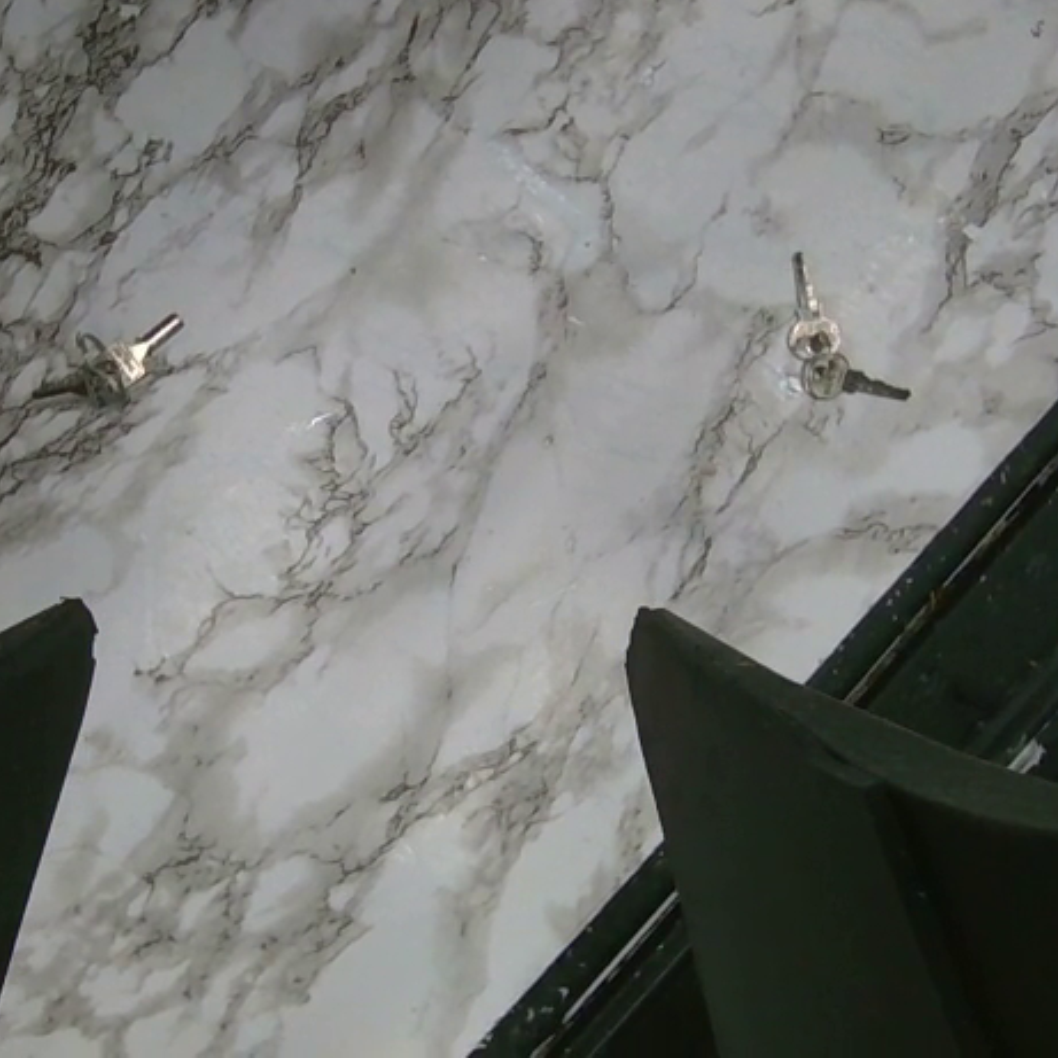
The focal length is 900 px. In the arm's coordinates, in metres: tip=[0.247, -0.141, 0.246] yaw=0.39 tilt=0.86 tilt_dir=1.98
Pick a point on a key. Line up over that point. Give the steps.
Key: pixel (831, 375)
Spot straight below the gripper: (400, 554)
Gap right in the picture ≈ 0.180 m
Gap up in the picture ≈ 0.073 m
Picture right, in the arm's axes = (cos(yaw), sin(yaw)) = (cos(0.39), sin(0.39)) = (0.925, 0.380)
Picture up, in the arm's axes = (-sin(yaw), cos(yaw)) = (-0.380, 0.925)
Move = gap right · picture right + gap up · picture up = 0.180 · (0.925, 0.380) + 0.073 · (-0.380, 0.925) = (0.139, 0.136) m
New position = tip + move = (0.247, -0.141) + (0.139, 0.136) = (0.386, -0.005) m
Distance to move = √(0.139² + 0.136²) = 0.194 m
Lined up before the move (within 0.02 m)? 0.194 ≥ 0.02, so no
